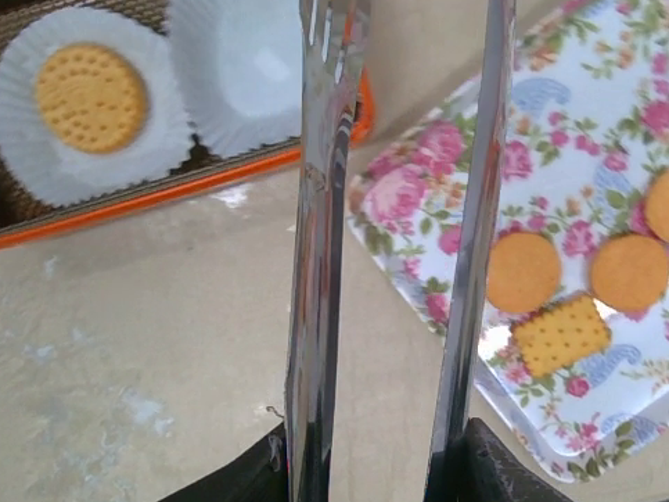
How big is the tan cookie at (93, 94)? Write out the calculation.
True span ≈ 4.9 cm
Edge pixels: (55, 134), (127, 61)
Span in pixels = √((127 - 55)² + (134 - 61)²) = 103 px
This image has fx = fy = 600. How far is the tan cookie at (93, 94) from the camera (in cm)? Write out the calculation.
Depth = focal length × true span / span in pixels = 600 × 4.9 / 103 = 28.5 cm
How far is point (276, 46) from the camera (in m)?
0.28
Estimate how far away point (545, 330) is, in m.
0.32
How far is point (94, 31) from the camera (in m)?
0.27
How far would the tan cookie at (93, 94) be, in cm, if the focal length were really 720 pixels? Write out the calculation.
Depth = focal length × true span / span in pixels = 720 × 4.9 / 103 = 34.3 cm
